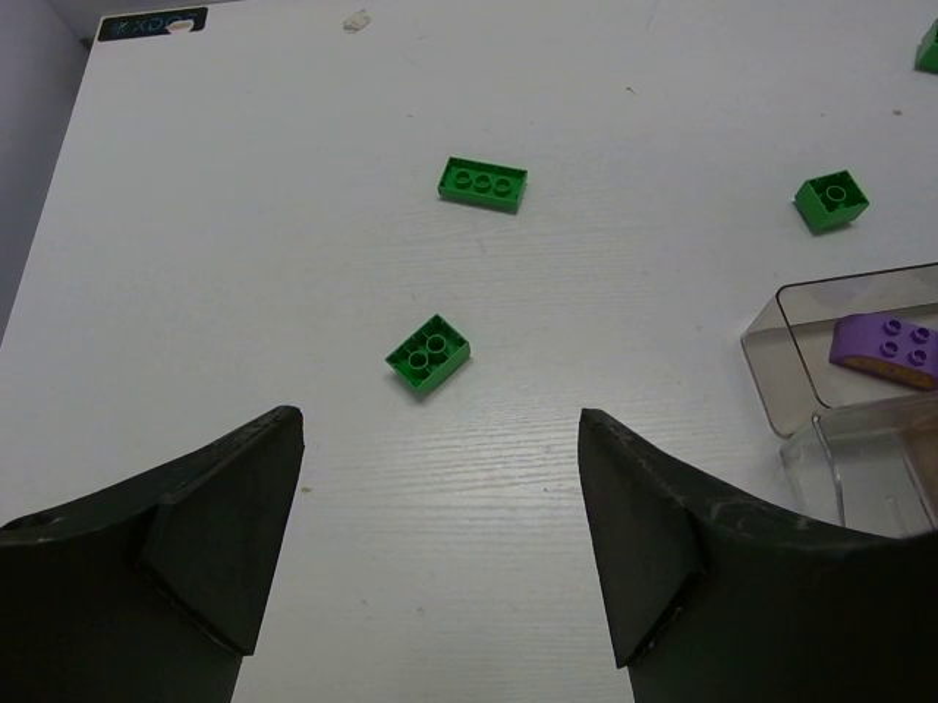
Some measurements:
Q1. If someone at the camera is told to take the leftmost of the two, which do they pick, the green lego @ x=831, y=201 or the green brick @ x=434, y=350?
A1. The green brick.

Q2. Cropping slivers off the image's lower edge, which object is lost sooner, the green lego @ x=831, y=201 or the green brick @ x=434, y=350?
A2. The green brick.

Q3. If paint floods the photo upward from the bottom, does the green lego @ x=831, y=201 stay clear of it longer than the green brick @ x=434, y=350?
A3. Yes.

